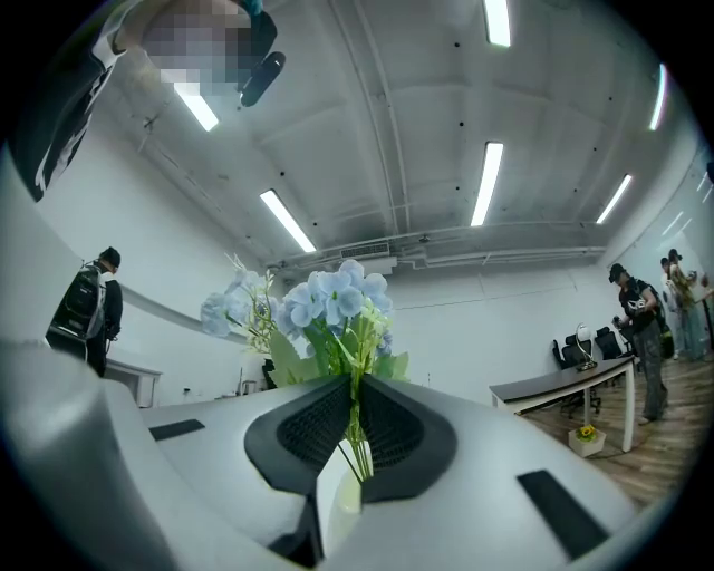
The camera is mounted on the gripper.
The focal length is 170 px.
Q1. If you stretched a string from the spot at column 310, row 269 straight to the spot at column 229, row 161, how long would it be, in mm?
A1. Roughly 2540 millimetres.

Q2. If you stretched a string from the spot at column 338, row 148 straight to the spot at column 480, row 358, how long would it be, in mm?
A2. Roughly 3704 millimetres.

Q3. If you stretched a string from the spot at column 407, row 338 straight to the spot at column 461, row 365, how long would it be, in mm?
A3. Roughly 1005 millimetres.

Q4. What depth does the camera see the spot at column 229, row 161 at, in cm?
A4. Roughly 159.6 centimetres from the viewpoint.

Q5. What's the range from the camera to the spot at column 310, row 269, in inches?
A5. Roughly 145.4 inches.

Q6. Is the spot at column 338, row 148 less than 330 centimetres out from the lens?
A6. Yes

